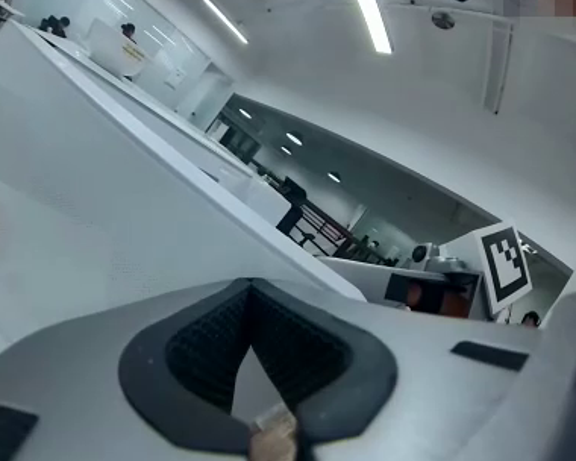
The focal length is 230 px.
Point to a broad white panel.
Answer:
[99,193]

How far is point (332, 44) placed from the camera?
345.2 cm

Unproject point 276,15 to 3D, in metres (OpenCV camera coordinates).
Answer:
(-0.058, -4.212, 3.298)

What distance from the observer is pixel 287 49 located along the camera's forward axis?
427.0cm

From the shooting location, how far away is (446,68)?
8.237 feet

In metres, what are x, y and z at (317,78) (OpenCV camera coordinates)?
(0.677, -2.898, 3.822)

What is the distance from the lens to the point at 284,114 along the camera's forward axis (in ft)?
13.94

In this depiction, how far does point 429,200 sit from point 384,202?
1.06 metres

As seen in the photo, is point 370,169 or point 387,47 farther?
point 370,169

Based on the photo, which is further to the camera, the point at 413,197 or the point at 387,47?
the point at 413,197

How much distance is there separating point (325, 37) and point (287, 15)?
0.88 meters

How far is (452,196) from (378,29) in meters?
2.31

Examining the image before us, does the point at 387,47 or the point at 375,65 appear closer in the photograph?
the point at 387,47

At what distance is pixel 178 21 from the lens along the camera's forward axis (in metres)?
3.14

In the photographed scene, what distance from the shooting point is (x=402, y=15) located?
2026 mm

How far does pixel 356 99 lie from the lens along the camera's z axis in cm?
344.3

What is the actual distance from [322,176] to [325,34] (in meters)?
3.56

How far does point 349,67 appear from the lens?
3.48m
